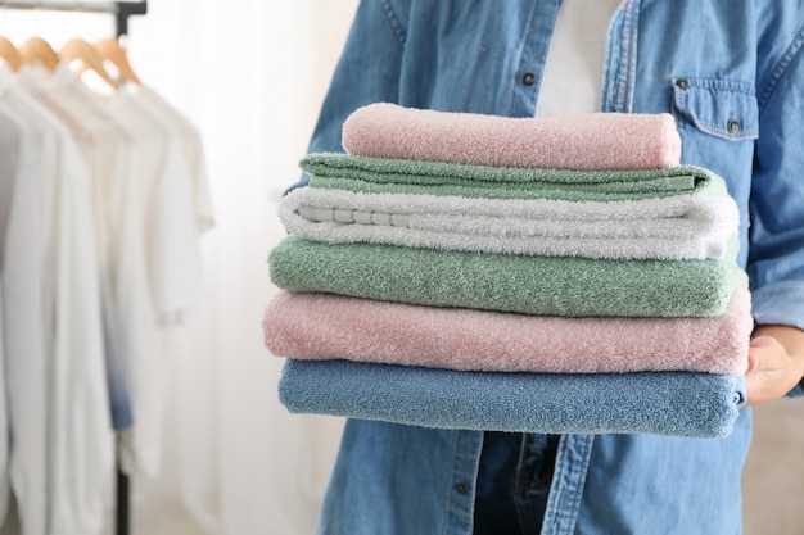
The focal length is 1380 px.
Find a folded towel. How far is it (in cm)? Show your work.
Pixel: (505, 339)
Edges: (262, 327), (748, 347)
Apparent size = √((748 - 262)² + (347 - 327)²) = 486 px
True size ≈ 36.4 cm
Distance from the camera = focal length · true size / apparent size = 1380 · 36.4 / 486 = 103.4 cm
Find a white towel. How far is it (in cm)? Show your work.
Pixel: (518, 222)
Edges: (279, 214), (734, 230)
Apparent size = √((734 - 279)² + (230 - 214)²) = 455 px
True size ≈ 34.1 cm
Distance from the camera = focal length · true size / apparent size = 1380 · 34.1 / 455 = 103.4 cm
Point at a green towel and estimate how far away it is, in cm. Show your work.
Pixel: (507, 279)
Edges: (269, 263), (746, 282)
Apparent size = √((746 - 269)² + (282 - 263)²) = 477 px
True size ≈ 35.7 cm
Distance from the camera = focal length · true size / apparent size = 1380 · 35.7 / 477 = 103.3 cm
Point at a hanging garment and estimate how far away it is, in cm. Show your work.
Pixel: (165, 272)
Edges: (153, 472), (161, 122)
Apparent size = √((161 - 153)² + (472 - 122)²) = 350 px
True size ≈ 53.3 cm
Distance from the camera = focal length · true size / apparent size = 1380 · 53.3 / 350 = 210.2 cm
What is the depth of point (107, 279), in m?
2.070
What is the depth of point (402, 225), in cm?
106.6
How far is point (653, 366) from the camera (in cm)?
101.9
